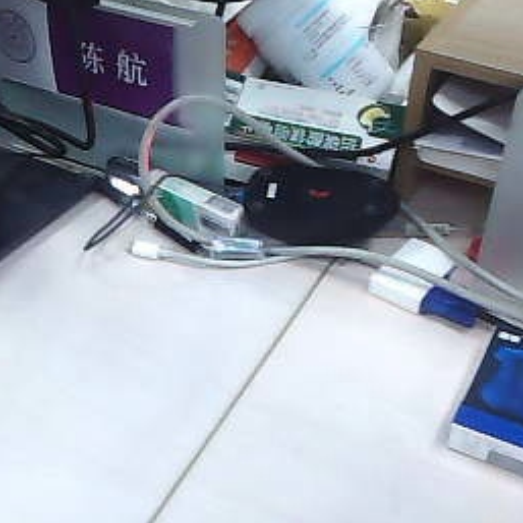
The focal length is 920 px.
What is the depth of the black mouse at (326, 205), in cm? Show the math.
Actual size: about 10.9 cm
Opposite edges: (244, 200), (396, 210)
Apparent size = sqrt((396 - 244)^2 + (210 - 200)^2) = 152 px
Distance = focal length * actual size / apparent size = 920 * 10.9 / 152 = 66.0 cm
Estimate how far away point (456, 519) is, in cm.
51.7
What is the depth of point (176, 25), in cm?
63.9
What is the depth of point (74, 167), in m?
0.769
